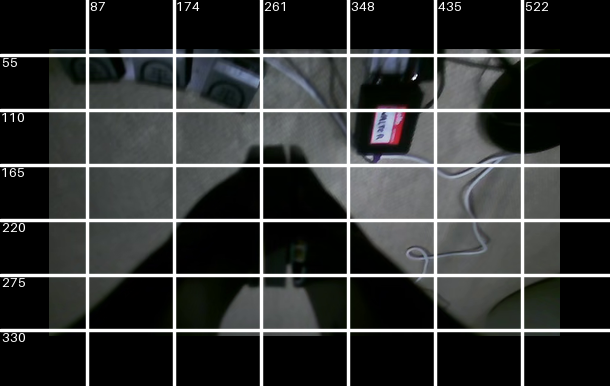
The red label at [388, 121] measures 5.1 cm across.
